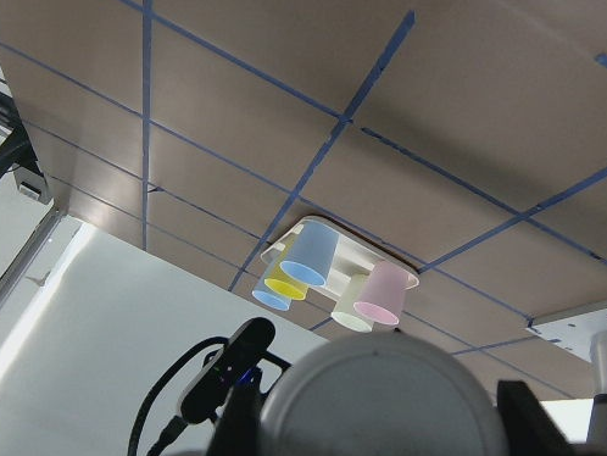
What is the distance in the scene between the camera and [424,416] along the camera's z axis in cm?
13.1

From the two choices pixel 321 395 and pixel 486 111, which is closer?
pixel 321 395

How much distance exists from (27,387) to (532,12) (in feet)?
8.006

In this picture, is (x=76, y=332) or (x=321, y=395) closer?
(x=321, y=395)

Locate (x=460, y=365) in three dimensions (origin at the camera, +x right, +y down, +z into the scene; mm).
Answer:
(38, 33, 137)

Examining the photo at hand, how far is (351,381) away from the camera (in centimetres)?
13.5

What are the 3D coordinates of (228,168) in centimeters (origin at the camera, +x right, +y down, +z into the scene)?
(-11.3, -9.0, 86.2)

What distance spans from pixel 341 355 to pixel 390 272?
2.538 ft

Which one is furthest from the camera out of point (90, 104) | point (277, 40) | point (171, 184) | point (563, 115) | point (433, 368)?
point (171, 184)

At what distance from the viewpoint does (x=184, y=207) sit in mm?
1089

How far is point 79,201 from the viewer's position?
4.327 ft

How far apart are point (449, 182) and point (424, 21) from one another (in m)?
0.236

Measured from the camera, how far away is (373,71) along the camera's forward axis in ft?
1.783

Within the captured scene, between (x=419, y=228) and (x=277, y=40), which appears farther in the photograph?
(x=419, y=228)

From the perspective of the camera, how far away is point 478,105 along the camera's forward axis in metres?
0.525

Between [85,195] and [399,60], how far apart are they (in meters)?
0.940

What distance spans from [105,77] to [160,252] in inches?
28.51

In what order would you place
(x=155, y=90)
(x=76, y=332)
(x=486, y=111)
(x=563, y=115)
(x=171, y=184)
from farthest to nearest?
(x=76, y=332)
(x=171, y=184)
(x=155, y=90)
(x=486, y=111)
(x=563, y=115)

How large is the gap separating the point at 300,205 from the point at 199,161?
17.0 centimetres

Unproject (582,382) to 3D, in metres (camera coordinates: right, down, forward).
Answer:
(0.524, 0.291, 1.051)

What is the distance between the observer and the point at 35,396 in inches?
91.88

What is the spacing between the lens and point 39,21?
0.712m

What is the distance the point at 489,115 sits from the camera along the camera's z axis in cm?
53.1
